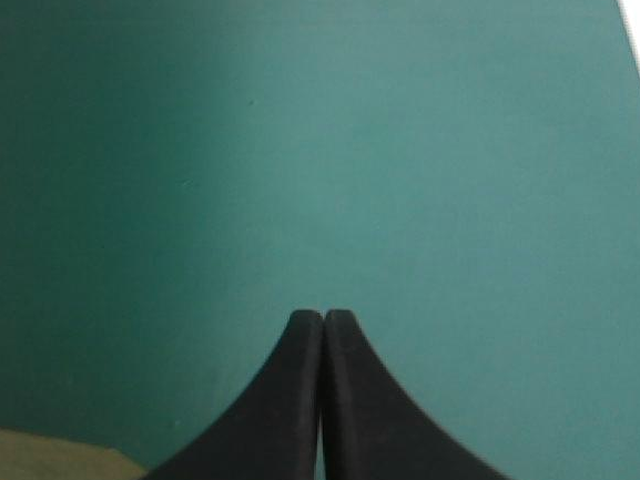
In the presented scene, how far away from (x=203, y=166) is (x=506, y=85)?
240 mm

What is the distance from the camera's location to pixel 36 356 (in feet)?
1.223

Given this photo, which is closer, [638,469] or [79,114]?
[638,469]

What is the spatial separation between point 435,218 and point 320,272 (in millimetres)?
89

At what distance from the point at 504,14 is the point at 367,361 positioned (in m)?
0.427

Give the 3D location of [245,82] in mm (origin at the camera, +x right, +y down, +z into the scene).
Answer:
(-61, -128, 440)

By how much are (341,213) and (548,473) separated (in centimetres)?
20.0

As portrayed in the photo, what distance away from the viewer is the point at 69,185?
0.418m

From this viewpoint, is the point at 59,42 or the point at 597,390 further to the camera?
the point at 59,42

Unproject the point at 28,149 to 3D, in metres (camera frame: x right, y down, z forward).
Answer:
(-0.231, -0.072, 0.433)

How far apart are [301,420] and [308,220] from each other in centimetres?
31.5

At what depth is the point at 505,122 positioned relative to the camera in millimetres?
406

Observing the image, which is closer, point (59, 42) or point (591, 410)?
point (591, 410)

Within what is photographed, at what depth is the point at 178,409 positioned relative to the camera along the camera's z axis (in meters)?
0.352

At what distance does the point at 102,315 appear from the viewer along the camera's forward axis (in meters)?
0.379

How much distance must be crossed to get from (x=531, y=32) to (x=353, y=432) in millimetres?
437

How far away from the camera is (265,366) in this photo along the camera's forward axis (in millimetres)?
94

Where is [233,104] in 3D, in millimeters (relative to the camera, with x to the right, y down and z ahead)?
(-69, -108, 432)

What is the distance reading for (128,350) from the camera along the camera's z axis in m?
0.369

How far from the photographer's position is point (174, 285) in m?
0.382

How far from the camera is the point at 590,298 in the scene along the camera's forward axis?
1.159 ft
